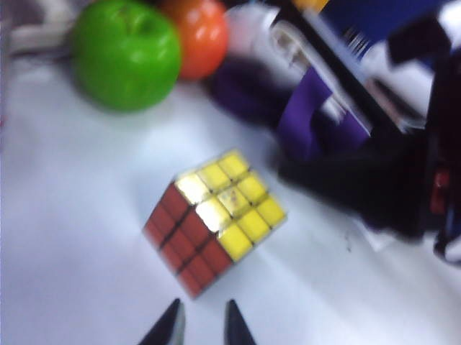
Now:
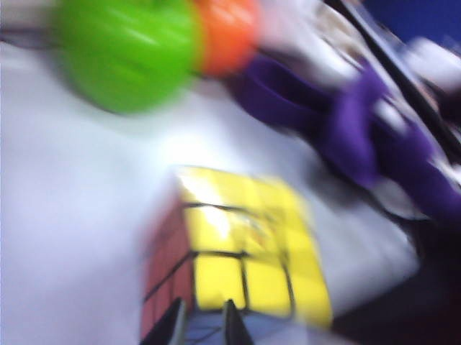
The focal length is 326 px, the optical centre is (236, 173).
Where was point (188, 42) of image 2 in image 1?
[167, 59]
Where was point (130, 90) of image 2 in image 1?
[126, 95]
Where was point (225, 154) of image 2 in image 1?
[201, 141]
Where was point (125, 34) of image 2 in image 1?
[122, 55]
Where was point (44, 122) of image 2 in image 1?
[65, 119]
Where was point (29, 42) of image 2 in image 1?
[49, 60]
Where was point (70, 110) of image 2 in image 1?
[83, 110]
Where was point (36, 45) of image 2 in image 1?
[55, 62]
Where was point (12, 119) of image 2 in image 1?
[43, 118]
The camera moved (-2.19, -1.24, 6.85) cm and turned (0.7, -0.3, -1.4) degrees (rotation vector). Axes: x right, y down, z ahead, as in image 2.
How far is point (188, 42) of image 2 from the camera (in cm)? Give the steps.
Same point in image 1: (167, 59)
Lens distortion: small
Without the rotation = (167, 59) rotated by (-0.7, 0.3, 1.4) degrees = (172, 62)
Shift in y = 62 - 42 = 20 px
Pixels from centre = 62 - 173 = -111 px
Depth = (focal length * move down - pixels from centre * move ahead) / shift = (326 * (-1.24) - (-111) * 6.85) / 20 = (-404.24 - (-760.35)) / 20 = 356.11 / 20 = 17.8 cm
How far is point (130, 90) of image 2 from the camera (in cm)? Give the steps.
Same point in image 1: (126, 95)
Lens distortion: small
Without the rotation = (126, 95) rotated by (-0.7, 0.3, 1.4) degrees = (130, 97)
Shift in y = 97 - 90 = 7 px, too small to triangulate
Depth by eye ≈ 17.8 cm
